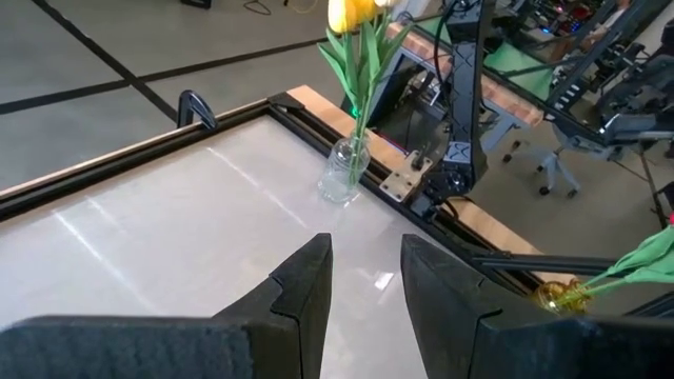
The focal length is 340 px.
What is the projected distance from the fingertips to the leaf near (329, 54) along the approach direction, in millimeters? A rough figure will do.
403 mm
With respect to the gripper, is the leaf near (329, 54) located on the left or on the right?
left
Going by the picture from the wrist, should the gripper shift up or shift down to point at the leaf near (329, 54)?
up
